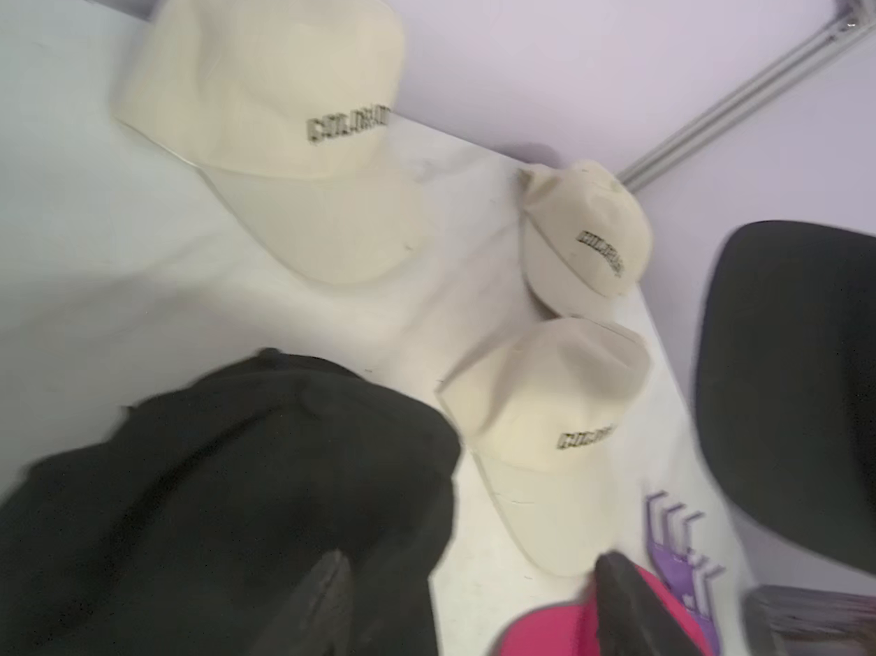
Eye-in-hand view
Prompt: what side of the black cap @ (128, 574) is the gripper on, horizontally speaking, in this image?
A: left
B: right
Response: B

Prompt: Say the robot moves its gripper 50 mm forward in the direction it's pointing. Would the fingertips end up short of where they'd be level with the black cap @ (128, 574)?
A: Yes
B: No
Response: B

